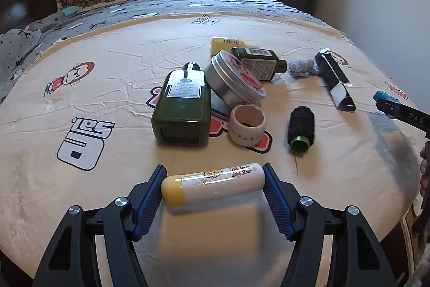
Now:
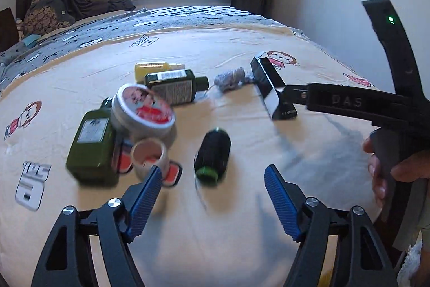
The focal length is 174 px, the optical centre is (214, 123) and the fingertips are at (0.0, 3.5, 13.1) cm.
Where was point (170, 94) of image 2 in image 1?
[255, 70]
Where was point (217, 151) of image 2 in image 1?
[310, 124]
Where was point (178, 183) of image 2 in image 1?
[270, 150]
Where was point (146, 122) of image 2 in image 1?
[251, 87]
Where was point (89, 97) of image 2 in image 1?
[158, 62]
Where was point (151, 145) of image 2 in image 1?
[252, 110]
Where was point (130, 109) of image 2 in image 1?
[235, 72]
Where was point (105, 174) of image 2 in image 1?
[200, 133]
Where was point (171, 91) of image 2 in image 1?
[256, 66]
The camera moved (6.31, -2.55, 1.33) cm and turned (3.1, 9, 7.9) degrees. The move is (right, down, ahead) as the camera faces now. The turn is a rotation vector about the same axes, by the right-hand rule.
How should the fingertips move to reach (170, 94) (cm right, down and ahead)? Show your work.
In image 1: (255, 70)
Lens distortion: small
Corrected for the turn = (255, 70) rotated by (-3.1, -9, -7.9) degrees = (220, 78)
Disparity in x = 220 - 170 = 50 px
Pixels from centre = 220 - 214 = 6 px
Depth = (focal length × move right - pixels from centre × move ahead) / disparity = (174 × 6.31 - 6 × 1.33) / 50 = (1097.94 - 7.98) / 50 = 1089.96 / 50 = 21.8 cm
Right of the camera ≈ -5.7 cm
Down from the camera ≈ -3.6 cm
From the fingertips = (right, down, depth) - fingertips = (-5.7, -3.6, 21.8) - (0.0, 3.5, 13.1) = (-5.7, -7.1, 8.7) cm
Between the fingers? no
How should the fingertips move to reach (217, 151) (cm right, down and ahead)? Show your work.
In image 1: (310, 124)
Lens distortion: too large to triangulate
Depth by eye ≈ 14.7 cm
Right of the camera = (x - centre x) × depth / focal length = (217 - 214) × 14.7 / 174 = 0.3 cm
Down from the camera = (y - centre y) × depth / focal length = (151 - 123) × 14.7 / 174 = 2.4 cm
From the fingertips = (right, down, depth) - fingertips = (0.3, 2.4, 14.7) - (0.0, 3.5, 13.1) = (0.3, -1.1, 1.6) cm
Between the fingers? no
